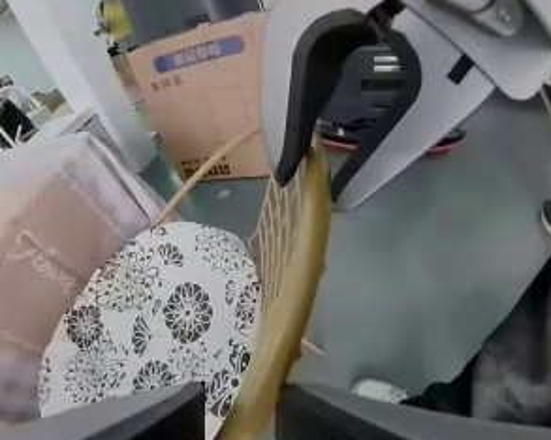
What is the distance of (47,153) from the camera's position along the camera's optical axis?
0.515 metres

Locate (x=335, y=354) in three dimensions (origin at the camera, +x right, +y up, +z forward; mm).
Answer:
(175, -372, 739)

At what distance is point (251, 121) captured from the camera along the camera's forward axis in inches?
46.09

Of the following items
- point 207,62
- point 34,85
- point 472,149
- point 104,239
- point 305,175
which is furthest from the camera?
point 34,85

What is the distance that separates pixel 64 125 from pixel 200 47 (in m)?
0.822

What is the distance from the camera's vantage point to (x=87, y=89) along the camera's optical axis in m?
1.217

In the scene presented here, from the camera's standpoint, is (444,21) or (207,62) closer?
(444,21)

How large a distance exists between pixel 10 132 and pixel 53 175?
997mm

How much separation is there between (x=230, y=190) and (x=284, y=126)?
122.9 cm

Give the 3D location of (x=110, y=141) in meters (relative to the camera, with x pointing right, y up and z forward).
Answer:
(-0.927, 0.463, 1.438)

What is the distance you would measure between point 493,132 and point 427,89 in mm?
1624

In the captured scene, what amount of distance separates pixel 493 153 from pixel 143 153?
187.5cm

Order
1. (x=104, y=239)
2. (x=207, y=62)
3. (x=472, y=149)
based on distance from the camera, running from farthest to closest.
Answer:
(x=472, y=149)
(x=207, y=62)
(x=104, y=239)

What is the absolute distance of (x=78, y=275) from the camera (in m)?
0.498

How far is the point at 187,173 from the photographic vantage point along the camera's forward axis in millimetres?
1429

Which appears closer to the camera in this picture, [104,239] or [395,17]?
[395,17]

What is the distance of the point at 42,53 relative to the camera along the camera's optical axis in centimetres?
106.8

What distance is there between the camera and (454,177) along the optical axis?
1.108 metres

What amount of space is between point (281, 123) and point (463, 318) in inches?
33.97

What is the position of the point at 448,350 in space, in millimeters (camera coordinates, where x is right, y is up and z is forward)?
(479, -343, 675)

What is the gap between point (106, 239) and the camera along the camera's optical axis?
570 millimetres

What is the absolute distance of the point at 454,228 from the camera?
94.4cm

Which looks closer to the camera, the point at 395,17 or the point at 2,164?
the point at 395,17
